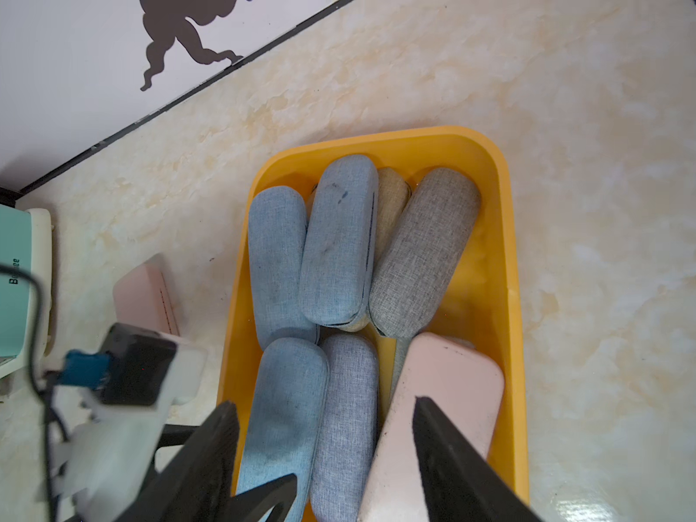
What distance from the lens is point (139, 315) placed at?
1.264 ft

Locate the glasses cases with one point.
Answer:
[424,252]

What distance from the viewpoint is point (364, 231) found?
260 millimetres

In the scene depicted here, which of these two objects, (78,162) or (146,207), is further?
(78,162)

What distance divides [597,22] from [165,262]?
60.8 cm

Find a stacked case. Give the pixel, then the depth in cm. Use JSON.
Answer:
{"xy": [337, 245], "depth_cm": 25.6}

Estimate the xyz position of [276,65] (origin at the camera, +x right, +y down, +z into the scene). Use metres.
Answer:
(-0.118, -0.295, 0.458)

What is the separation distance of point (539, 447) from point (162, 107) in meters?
0.737

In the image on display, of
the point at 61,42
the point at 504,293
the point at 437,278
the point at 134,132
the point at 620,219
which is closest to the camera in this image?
the point at 504,293

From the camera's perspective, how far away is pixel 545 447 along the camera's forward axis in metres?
0.262

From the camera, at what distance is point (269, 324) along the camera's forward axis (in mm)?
280

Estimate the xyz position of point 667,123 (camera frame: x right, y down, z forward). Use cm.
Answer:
(29.0, -11.7, 28.7)

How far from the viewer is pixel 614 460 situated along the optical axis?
0.249 meters

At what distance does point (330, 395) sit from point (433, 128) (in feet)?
0.827

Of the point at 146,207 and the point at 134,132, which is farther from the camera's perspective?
the point at 134,132

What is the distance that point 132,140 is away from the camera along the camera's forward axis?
536 mm

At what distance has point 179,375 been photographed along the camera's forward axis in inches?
6.23

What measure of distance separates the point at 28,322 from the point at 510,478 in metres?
0.674

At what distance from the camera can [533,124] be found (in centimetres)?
32.0
